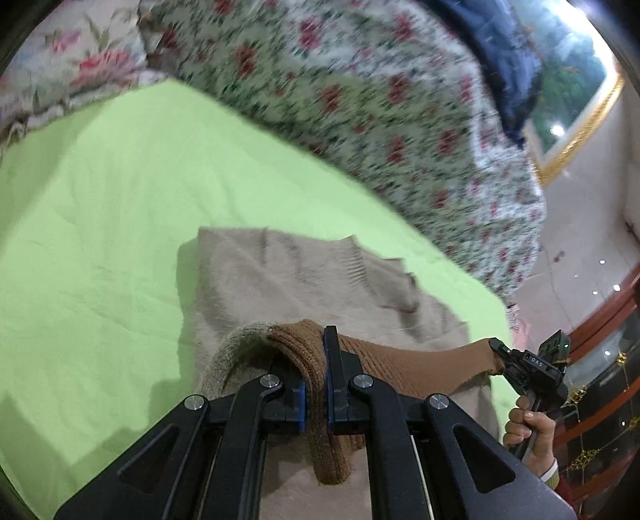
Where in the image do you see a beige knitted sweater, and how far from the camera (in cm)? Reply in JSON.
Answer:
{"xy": [303, 275], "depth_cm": 22.9}

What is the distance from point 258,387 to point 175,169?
0.678ft

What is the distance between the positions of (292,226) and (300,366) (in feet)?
0.619

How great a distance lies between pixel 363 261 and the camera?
0.290 meters

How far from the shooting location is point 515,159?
1.287ft

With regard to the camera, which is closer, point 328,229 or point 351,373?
point 351,373

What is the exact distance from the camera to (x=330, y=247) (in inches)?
10.98

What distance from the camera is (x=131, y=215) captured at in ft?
0.495

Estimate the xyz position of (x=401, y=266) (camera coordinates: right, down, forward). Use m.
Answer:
(0.122, 0.000, 0.337)

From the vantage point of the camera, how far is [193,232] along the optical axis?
0.603 feet

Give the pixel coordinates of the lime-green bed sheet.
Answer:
(100, 208)

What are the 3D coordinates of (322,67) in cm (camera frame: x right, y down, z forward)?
(0.8, -23.3, 22.1)

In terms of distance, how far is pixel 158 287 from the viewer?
0.488ft

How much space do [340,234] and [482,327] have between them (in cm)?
49.4

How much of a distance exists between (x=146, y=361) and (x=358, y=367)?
130mm

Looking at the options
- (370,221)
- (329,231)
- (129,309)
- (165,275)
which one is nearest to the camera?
(129,309)

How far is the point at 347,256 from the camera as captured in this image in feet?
0.922

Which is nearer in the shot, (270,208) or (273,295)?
(273,295)

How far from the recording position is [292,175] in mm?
296

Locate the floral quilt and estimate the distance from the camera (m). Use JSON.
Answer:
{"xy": [360, 92], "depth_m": 0.254}
